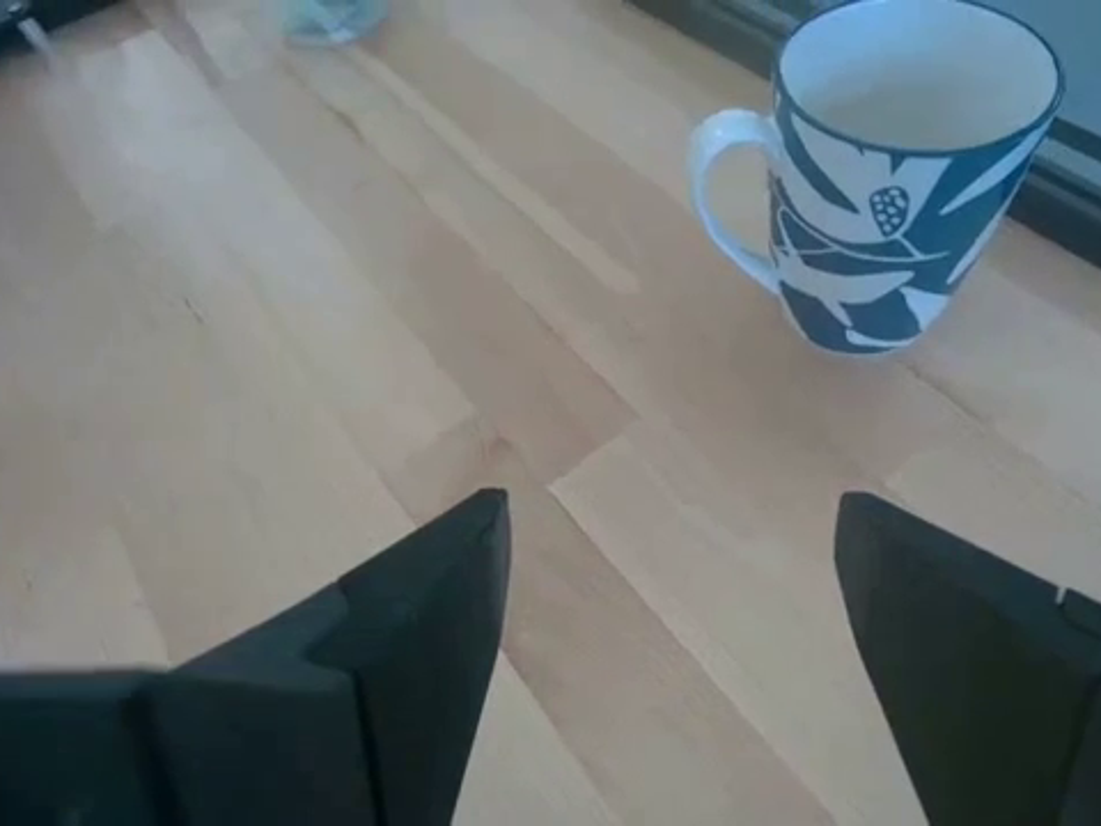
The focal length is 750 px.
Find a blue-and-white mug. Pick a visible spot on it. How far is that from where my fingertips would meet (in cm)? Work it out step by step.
Where the fingertips would meet: at (680, 540), depth: about 10.9 cm
Blue-and-white mug: at (916, 92), depth: about 26.8 cm
Forward = object depth - fingertip depth = 26.8 - 10.9 = 15.9 cm
Right of the fingertips: about 10.1 cm
Down from the fingertips: about -13.5 cm
Total distance = sqrt(forward^2 + right^2 + down^2) = sqrt(15.9^2 + 10.1^2 + (-13.5)^2) = 23.2 cm
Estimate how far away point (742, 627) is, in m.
0.246
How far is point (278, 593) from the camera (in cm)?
26.8
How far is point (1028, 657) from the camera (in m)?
0.064
